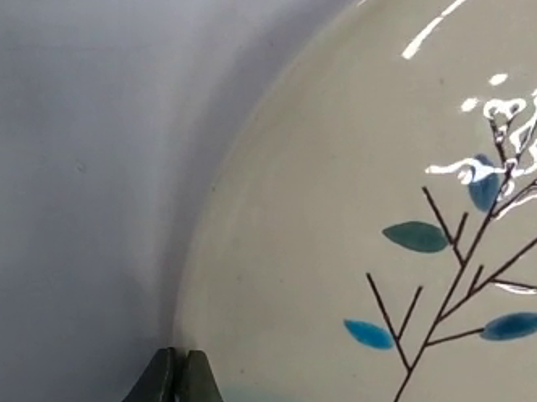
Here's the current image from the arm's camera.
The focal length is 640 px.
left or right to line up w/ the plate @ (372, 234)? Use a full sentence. Relative to the gripper, the plate @ (372, 234) is on the right.
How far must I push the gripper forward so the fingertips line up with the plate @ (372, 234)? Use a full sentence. Projected onto the approach axis, the distance from the fingertips to the plate @ (372, 234) comes to 3 centimeters.
